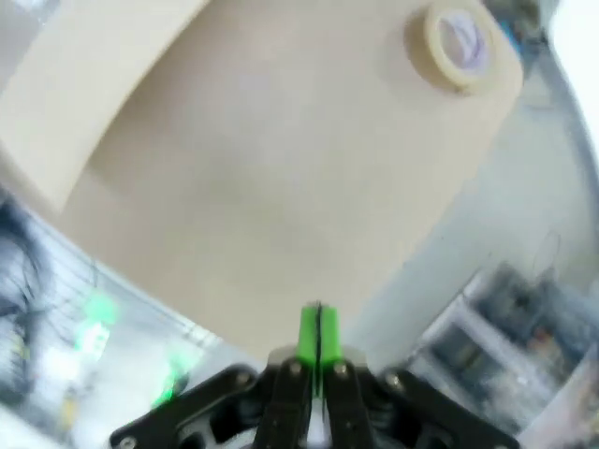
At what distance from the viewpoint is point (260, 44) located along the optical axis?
1.036 feet

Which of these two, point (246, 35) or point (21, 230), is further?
point (21, 230)

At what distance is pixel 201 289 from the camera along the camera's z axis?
0.39 m

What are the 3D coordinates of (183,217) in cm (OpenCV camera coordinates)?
(-12.6, -1.6, 35.4)

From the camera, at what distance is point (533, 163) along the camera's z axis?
5.393 feet

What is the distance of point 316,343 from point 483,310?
2.08m

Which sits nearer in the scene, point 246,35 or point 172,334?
point 246,35

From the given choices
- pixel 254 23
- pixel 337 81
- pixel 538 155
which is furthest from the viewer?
pixel 538 155

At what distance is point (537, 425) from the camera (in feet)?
3.51

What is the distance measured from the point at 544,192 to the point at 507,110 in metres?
1.80

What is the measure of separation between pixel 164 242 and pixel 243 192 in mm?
105

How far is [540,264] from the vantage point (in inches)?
76.25

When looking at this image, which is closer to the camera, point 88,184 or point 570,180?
point 88,184

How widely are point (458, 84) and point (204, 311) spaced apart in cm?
40.9

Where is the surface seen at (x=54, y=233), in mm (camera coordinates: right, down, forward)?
(-395, 2, 446)

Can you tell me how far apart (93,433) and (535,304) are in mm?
2086

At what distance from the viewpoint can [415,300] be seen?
169.2 centimetres

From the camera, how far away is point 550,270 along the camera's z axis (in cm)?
200.4

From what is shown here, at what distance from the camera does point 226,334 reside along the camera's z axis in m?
0.42

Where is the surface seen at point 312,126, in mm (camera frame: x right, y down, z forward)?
(13, -115, 360)

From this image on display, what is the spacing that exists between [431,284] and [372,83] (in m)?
1.54

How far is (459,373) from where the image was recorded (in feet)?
5.62

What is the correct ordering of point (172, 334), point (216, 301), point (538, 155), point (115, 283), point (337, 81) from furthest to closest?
point (538, 155) > point (172, 334) > point (115, 283) > point (216, 301) > point (337, 81)
